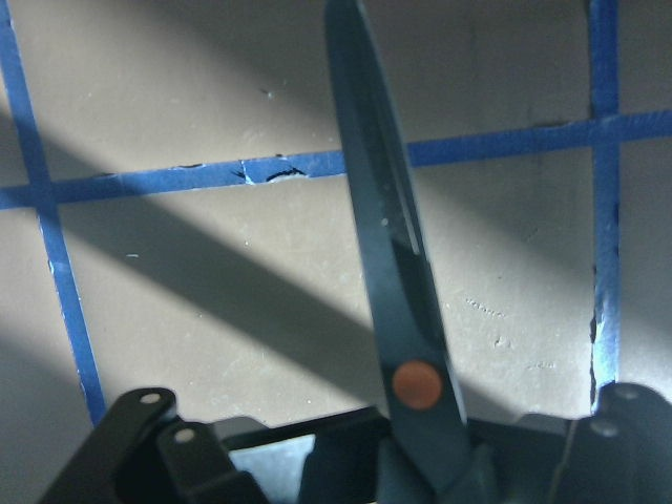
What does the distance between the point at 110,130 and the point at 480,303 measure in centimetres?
17.5

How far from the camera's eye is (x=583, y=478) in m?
0.082

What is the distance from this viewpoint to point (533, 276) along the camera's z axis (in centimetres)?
20.8

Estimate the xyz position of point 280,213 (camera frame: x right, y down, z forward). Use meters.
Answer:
(-0.027, -0.016, 0.211)

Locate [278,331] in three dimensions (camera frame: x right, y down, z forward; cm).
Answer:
(-3.0, 3.7, 22.4)

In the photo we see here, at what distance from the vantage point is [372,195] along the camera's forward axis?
10.2cm

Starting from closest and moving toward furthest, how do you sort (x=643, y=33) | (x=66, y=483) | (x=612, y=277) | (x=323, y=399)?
(x=66, y=483)
(x=643, y=33)
(x=612, y=277)
(x=323, y=399)

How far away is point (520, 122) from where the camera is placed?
19.4 centimetres

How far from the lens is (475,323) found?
21.5 cm

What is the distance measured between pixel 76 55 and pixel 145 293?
0.105m

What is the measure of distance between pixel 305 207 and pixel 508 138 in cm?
8.7

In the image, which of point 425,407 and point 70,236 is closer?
point 425,407

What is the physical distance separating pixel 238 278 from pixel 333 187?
0.194ft

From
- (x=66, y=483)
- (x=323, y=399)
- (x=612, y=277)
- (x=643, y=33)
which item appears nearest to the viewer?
(x=66, y=483)

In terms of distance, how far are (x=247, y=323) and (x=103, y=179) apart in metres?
0.089

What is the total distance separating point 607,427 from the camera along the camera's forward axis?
0.315ft

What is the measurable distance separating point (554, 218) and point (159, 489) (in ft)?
0.567

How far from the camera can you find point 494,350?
217 millimetres

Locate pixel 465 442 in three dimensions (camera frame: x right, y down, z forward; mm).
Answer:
(25, 40, 102)

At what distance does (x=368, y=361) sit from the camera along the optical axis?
22.4 cm

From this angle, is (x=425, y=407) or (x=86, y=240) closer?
(x=425, y=407)

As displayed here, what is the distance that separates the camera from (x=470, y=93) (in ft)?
0.632
